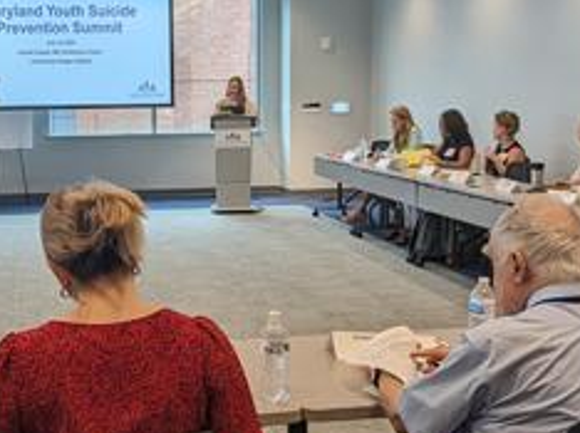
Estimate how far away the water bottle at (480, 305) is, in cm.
250.6
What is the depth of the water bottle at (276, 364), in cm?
218.0
